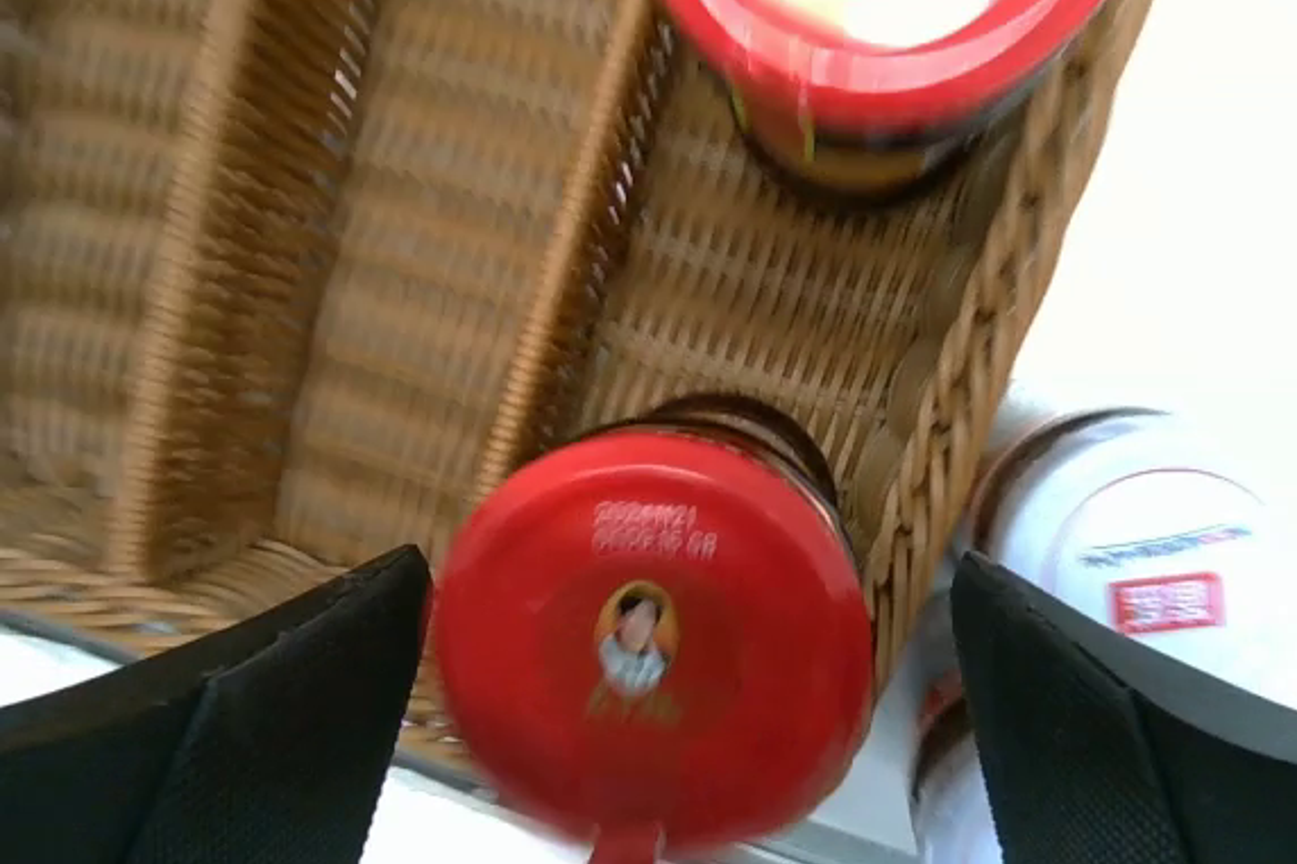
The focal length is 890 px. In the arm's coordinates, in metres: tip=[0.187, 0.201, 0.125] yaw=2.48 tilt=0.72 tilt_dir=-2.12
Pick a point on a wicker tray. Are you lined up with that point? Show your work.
Wicker tray: at (320, 284)
Spot straight below the gripper: (688, 572)
Error right in the picture ≈ -0.125 m
Error up in the picture ≈ 0.051 m
Picture right, in the arm's axes = (cos(yaw), sin(yaw)) = (cos(2.48), sin(2.48)) = (-0.789, 0.614)
Picture up, in the arm's axes = (-sin(yaw), cos(yaw)) = (-0.614, -0.789)
Move = error right × picture right + error up × picture up = -0.125 × (-0.789, 0.614) + 0.051 × (-0.614, -0.789) = (0.067, -0.117) m
Target = tip + move = (0.187, 0.201) + (0.067, -0.117) = (0.254, 0.084) m
Distance to move = √(0.067² + (-0.117)²) = 0.135 m
Lined up (within 0.02 m)? 0.135 ≥ 0.02, so no
